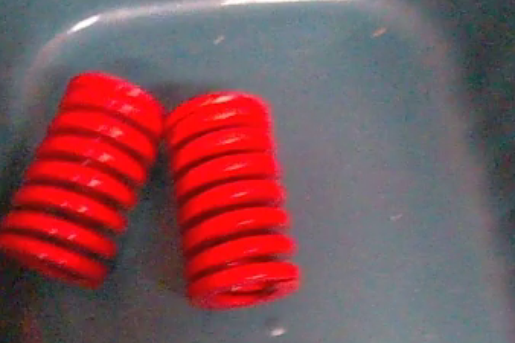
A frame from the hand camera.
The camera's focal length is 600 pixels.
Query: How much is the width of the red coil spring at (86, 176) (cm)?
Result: ~2.8 cm.
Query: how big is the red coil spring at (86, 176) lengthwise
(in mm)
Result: ~55 mm.
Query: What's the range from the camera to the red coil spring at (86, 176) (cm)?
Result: ~14.9 cm.
